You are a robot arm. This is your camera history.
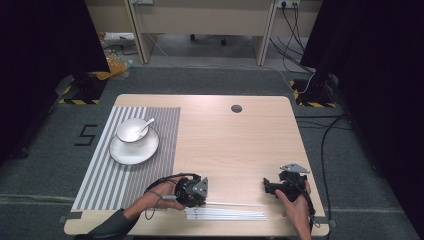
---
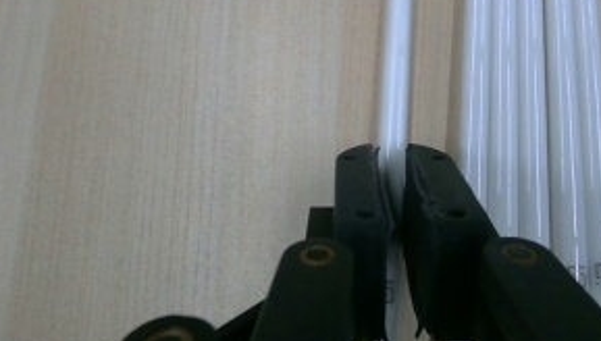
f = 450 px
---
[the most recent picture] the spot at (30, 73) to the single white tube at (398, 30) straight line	4.0 inches
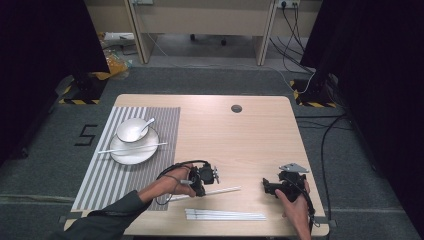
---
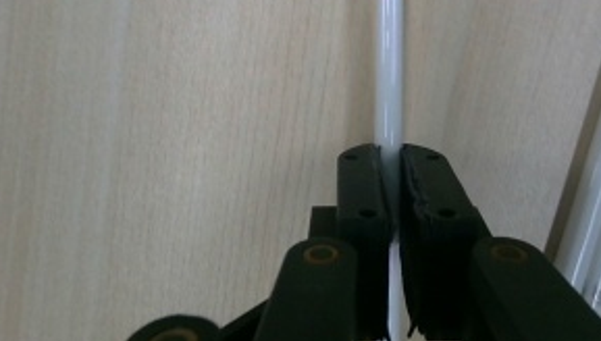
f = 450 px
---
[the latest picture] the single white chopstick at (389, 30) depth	4.3 inches
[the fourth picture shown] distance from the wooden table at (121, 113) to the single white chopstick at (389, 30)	2.7 inches
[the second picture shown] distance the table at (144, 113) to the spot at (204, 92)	0.7 inches
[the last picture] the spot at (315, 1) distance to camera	4.3 inches
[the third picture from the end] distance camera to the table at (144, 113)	4.9 inches
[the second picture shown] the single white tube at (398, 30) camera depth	4.7 inches
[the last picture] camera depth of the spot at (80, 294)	5.0 inches
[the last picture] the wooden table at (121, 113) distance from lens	4.6 inches
